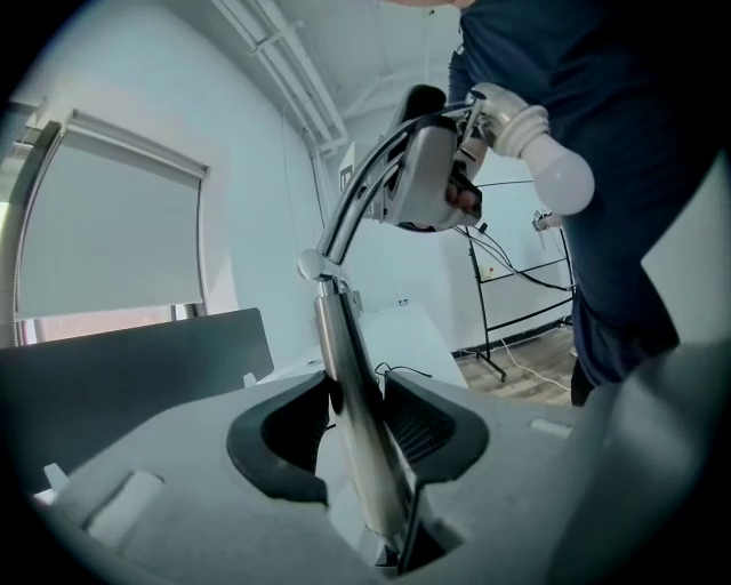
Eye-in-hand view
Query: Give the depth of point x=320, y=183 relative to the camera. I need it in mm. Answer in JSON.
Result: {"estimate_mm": 1653}
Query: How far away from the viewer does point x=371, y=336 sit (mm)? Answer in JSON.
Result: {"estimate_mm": 834}
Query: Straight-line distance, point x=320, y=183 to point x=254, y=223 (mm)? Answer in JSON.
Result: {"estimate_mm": 1246}
